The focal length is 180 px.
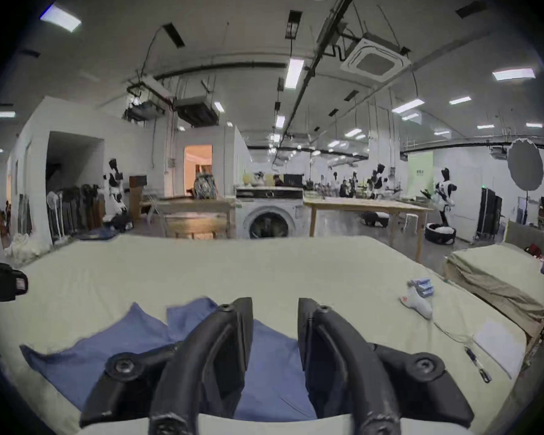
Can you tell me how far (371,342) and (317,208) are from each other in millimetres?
1321

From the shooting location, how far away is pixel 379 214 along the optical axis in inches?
148.73

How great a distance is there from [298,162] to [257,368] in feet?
27.899

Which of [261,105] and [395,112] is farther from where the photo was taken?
[261,105]

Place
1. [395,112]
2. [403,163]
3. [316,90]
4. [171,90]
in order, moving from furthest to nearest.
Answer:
[316,90]
[403,163]
[171,90]
[395,112]

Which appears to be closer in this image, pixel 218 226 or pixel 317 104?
pixel 218 226

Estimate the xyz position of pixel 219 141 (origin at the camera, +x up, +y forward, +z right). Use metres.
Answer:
(2.830, 5.946, -1.938)

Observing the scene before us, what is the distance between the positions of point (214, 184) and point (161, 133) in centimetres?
537.8

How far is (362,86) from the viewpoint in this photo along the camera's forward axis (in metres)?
5.239

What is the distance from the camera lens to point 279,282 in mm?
558

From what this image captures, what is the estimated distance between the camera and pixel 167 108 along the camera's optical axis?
474.7 centimetres

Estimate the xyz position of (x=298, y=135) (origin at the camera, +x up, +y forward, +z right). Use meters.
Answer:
(4.190, 8.265, 1.358)

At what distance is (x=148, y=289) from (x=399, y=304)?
2.565 feet

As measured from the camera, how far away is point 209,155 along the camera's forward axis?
6197mm

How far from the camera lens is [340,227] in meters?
4.003

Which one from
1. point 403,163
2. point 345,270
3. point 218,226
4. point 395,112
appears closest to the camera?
point 345,270

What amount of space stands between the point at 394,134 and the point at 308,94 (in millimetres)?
4166

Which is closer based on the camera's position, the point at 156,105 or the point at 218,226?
the point at 218,226

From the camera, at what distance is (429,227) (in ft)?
8.791

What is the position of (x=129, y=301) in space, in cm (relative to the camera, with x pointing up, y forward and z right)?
(-24.3, 36.3, -42.4)

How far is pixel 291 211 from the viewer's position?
59.44 inches

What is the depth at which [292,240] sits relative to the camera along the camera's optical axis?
3.278 ft

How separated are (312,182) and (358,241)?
7569 millimetres
